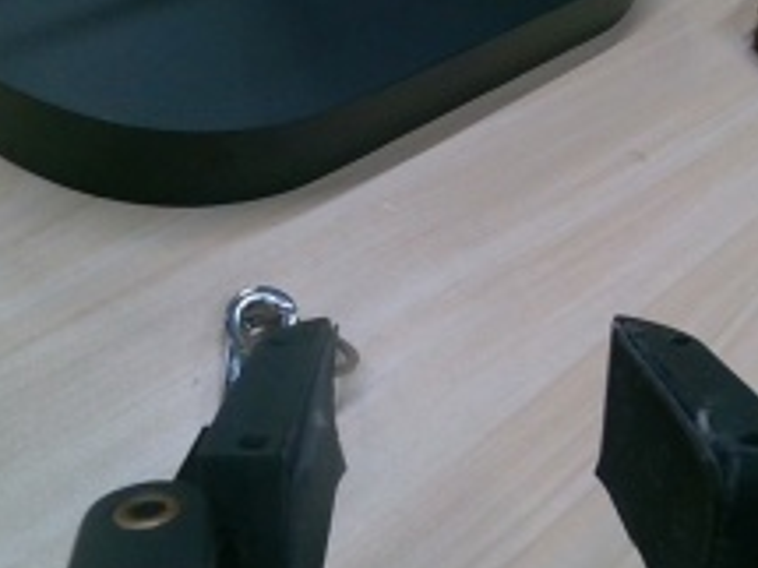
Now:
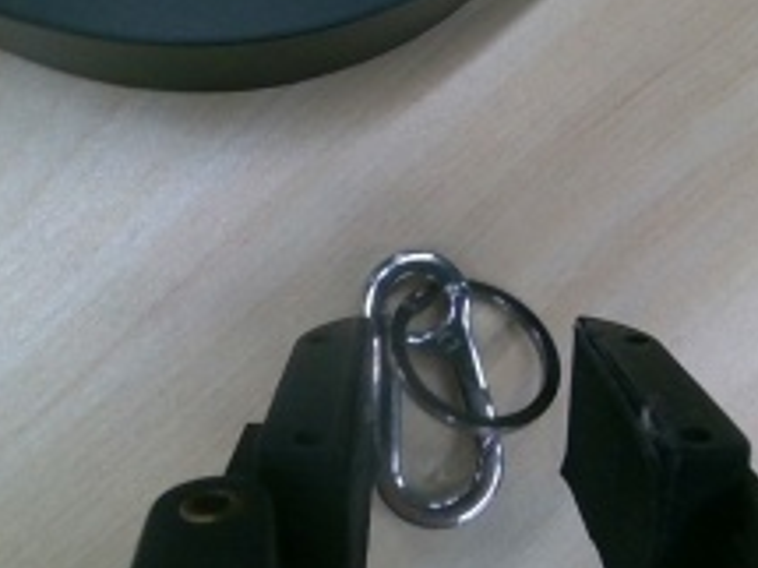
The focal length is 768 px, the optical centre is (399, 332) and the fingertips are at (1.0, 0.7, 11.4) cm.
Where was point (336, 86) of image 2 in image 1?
[223, 213]
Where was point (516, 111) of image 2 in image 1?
[338, 238]
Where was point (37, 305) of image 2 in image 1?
[0, 300]
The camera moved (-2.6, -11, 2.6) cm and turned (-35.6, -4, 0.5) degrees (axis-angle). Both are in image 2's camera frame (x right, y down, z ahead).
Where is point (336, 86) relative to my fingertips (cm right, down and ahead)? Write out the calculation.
In image 1: (223, 213)
Lens distortion: small
With the camera's turn undone = (223, 213) rotated by (35.6, 4, -0.5) degrees = (221, -409)
Disparity in y = -409 - 86 = -495 px
Pixels from centre = -409 - 332 = -741 px
Depth = (focal length * move down - pixels from centre * move ahead) / disparity = (768 * (-11) - (-741) * 2.6) / (-495) = (-8448 - (-1926.6)) / (-495) = -6521.4 / (-495) = 13.2 cm
Right of the camera = (x - centre x) * depth / focal length = (336 - 399) * 13.2 / 768 = -1.1 cm
Down from the camera = (y - centre y) * depth / focal length = (86 - 332) * 13.2 / 768 = -4.2 cm
From the fingertips = (right, down, depth) - fingertips = (-1.1, -4.2, 13.2) - (1.0, 0.7, 11.4) = (-2.1, -4.9, 1.8) cm
Would the fingertips close on that exact spot? no
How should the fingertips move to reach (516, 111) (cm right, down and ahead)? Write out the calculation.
In image 1: (338, 238)
Lens distortion: small
With the camera's turn undone = (338, 238) rotated by (35.6, 4, -0.5) degrees = (378, -371)
Disparity in y = -371 - 111 = -482 px
Pixels from centre = -371 - 332 = -703 px
Depth = (focal length * move down - pixels from centre * move ahead) / disparity = (768 * (-11) - (-703) * 2.6) / (-482) = (-8448 - (-1827.8)) / (-482) = -6620.2 / (-482) = 13.7 cm
Right of the camera = (x - centre x) * depth / focal length = (516 - 399) * 13.7 / 768 = 2.1 cm
Down from the camera = (y - centre y) * depth / focal length = (111 - 332) * 13.7 / 768 = -3.9 cm
From the fingertips = (right, down, depth) - fingertips = (2.1, -3.9, 13.7) - (1.0, 0.7, 11.4) = (1.1, -4.6, 2.3) cm
Would the fingertips close on that exact spot? no
